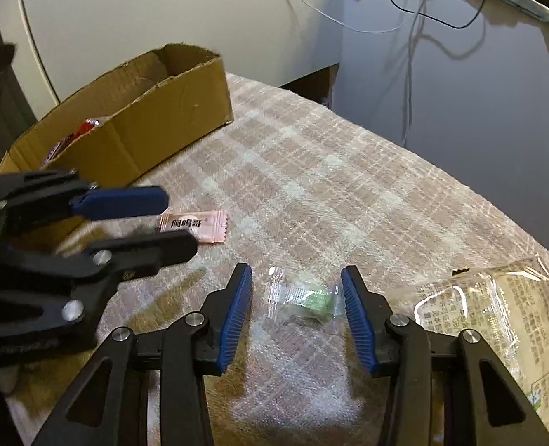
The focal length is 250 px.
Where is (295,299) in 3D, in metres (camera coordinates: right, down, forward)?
(0.010, 0.038, 0.123)

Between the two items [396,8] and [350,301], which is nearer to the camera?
[350,301]

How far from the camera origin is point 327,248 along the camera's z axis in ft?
0.448

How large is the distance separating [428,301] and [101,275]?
0.127 metres

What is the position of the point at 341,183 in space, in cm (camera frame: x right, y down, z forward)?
(4.4, -2.5, 16.0)

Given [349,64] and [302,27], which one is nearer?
[302,27]

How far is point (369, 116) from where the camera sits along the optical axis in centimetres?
61.5

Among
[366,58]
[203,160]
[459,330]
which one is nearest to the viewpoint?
[459,330]

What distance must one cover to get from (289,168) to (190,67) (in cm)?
17.5

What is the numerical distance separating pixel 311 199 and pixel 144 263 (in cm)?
10.4

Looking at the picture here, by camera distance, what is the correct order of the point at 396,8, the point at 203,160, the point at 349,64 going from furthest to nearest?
the point at 349,64 → the point at 396,8 → the point at 203,160

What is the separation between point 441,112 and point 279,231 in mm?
526

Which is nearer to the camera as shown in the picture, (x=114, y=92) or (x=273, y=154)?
(x=273, y=154)

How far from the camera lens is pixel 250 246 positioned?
0.143 m

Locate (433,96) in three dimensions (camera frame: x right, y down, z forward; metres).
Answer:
(0.345, -0.274, 0.426)

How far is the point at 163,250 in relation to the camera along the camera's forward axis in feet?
0.355

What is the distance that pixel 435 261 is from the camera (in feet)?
0.400

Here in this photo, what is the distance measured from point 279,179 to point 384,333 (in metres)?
0.121

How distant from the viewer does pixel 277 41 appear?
0.415m

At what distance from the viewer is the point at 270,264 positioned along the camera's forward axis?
0.443 feet

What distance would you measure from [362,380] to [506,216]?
152 mm

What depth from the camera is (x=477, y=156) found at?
417 mm

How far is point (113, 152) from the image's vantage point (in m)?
0.153
